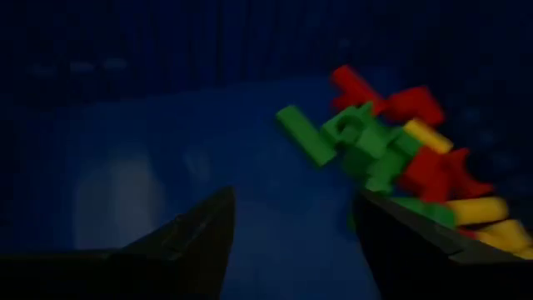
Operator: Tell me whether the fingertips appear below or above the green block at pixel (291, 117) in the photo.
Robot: below
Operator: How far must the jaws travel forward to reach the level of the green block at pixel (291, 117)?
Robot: roughly 242 millimetres
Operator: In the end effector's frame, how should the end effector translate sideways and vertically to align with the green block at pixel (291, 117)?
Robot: 17 millimetres to the right / 27 millimetres down
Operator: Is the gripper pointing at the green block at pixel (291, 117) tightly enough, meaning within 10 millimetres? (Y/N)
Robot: N
